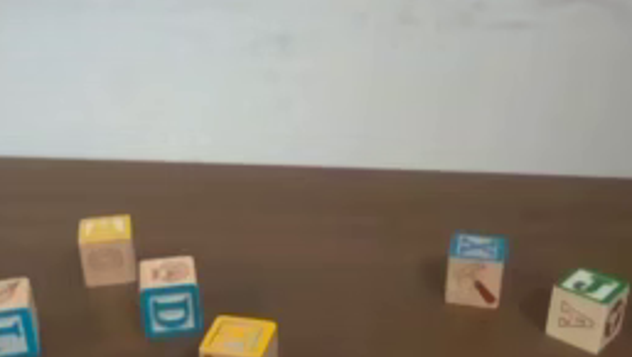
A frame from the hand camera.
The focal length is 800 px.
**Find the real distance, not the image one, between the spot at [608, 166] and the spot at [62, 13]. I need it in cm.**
43

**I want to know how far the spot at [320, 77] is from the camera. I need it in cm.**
61

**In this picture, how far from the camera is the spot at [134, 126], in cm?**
64

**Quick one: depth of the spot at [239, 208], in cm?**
57

